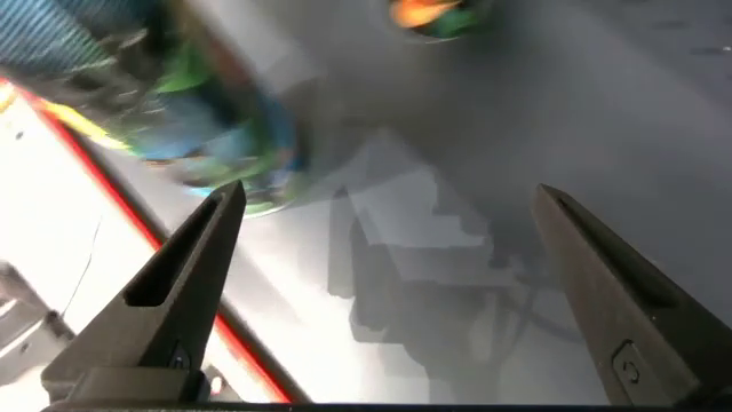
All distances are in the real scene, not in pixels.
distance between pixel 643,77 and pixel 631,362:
9.5 in
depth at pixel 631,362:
3.0 in
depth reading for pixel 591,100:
9.6 in
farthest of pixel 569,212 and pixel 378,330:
pixel 378,330
